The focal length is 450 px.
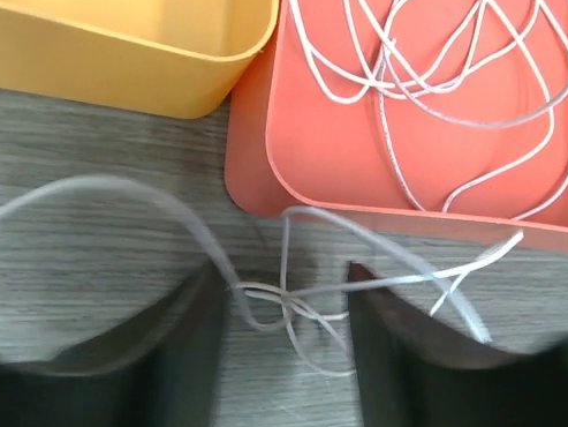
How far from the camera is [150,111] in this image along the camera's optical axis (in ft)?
0.48

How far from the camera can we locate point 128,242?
148 mm

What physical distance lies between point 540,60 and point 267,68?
0.16 meters

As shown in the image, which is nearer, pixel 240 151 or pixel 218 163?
pixel 240 151

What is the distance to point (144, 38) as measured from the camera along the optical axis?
6.07 inches

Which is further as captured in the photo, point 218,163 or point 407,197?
point 407,197

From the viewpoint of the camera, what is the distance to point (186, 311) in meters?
0.10

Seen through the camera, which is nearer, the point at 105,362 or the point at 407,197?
the point at 105,362

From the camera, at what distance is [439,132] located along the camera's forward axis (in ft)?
0.61

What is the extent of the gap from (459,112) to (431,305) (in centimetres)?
8.2

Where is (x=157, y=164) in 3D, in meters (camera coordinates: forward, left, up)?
(0.153, 0.042, 0.016)

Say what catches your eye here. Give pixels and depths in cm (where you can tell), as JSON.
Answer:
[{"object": "counter", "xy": [42, 130], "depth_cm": 14.3}, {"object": "red tray", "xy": [410, 171], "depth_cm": 18.2}, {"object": "white cable", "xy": [272, 307]}]

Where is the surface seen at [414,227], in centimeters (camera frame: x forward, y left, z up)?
(15.1, -4.4, -0.5)

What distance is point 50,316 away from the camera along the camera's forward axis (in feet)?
0.46

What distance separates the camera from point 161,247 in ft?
0.50

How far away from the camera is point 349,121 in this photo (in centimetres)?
17.4

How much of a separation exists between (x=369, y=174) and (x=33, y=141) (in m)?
0.12
